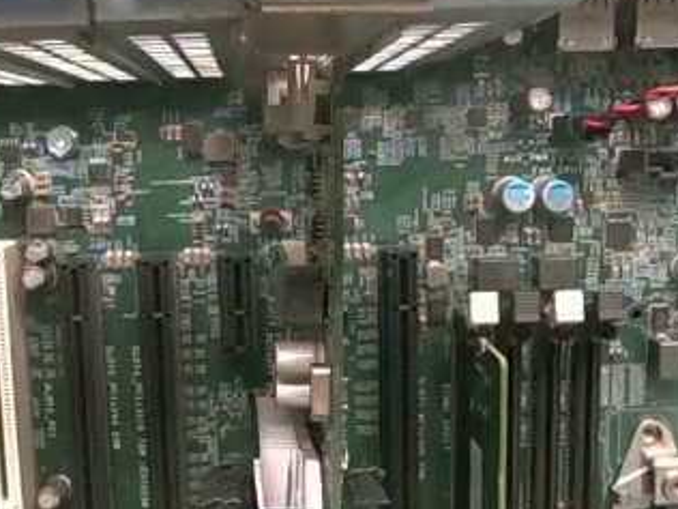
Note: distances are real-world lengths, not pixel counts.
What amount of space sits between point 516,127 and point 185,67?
9.0 centimetres

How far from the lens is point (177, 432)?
21.6 cm

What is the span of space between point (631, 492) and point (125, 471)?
0.14m

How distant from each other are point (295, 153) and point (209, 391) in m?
0.07

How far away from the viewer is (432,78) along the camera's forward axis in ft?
0.71

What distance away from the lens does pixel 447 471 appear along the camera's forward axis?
23.1 centimetres

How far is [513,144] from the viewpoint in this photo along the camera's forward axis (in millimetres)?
222

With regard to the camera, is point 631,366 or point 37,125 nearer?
point 37,125

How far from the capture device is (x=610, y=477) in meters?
0.24

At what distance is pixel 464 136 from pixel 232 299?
72 mm

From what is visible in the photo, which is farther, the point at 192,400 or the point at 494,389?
the point at 192,400

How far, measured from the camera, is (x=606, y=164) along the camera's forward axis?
0.23 metres

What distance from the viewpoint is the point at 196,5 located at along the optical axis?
105mm

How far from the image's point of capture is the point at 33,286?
202mm

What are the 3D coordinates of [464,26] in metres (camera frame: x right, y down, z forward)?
(0.018, -0.034, 0.128)

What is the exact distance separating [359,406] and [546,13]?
5.17 inches

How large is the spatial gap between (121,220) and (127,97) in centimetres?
3.1

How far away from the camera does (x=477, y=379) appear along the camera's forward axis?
21.1cm

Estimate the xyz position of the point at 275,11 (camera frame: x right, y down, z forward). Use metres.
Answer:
(-0.008, -0.031, 0.106)

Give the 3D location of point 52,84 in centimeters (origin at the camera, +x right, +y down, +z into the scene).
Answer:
(-7.2, -4.3, 20.7)

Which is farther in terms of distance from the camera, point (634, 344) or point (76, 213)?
point (634, 344)
